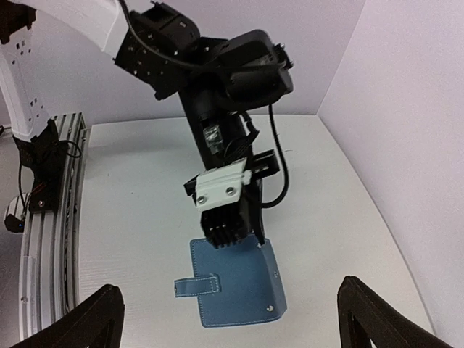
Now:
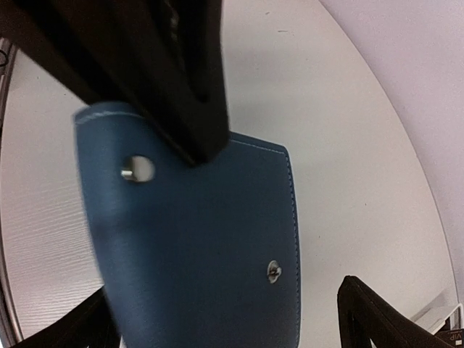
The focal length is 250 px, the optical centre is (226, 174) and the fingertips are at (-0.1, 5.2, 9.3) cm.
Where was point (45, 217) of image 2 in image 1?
[119, 278]
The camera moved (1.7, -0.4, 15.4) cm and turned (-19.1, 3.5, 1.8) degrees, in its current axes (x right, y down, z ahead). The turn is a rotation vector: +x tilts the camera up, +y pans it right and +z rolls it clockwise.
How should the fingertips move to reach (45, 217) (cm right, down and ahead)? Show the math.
Same point in image 1: (119, 278)
Lens distortion: too large to triangulate
Estimated depth: about 24.7 cm
Right of the camera: about -22.2 cm
Down from the camera: about 5.3 cm
Offset = (right, down, depth) - fingertips = (-22.2, 5.3, 24.7) - (-0.1, 5.2, 9.3) = (-22.1, 0.1, 15.4) cm
Between the fingers? no
